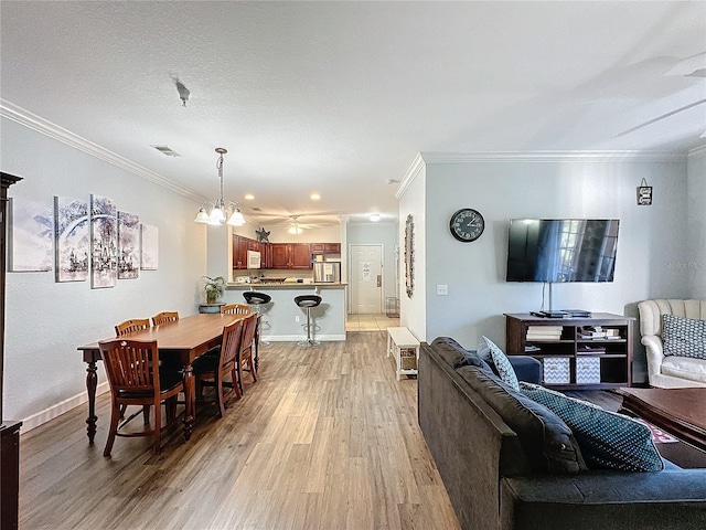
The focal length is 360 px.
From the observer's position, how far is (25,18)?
188 cm

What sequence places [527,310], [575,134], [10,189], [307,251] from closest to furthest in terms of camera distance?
[10,189]
[575,134]
[527,310]
[307,251]

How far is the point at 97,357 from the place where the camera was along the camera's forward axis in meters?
2.82

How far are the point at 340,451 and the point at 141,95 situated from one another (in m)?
3.02

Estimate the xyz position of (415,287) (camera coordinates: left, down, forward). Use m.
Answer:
(-0.86, 0.31, 5.04)

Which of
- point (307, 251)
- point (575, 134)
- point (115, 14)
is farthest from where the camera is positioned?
point (307, 251)

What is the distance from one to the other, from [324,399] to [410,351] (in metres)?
1.32

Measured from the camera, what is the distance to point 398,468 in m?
2.46

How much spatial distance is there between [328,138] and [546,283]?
2.90 m

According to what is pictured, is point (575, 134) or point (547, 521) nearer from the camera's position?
point (547, 521)

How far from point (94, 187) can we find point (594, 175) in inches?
222

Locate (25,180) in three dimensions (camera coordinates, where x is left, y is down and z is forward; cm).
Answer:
(280, -72, 310)

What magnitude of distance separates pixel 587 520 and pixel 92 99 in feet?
12.4

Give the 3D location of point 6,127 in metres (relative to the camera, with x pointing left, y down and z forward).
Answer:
(2.80, -1.11, 2.93)

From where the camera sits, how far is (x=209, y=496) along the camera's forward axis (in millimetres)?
2168

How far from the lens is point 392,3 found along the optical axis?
1783mm

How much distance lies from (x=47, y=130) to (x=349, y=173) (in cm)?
316

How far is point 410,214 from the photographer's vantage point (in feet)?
17.4

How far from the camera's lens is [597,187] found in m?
4.24

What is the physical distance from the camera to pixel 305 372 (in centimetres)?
478

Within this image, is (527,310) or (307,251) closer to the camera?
(527,310)

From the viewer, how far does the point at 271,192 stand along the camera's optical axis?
604 centimetres
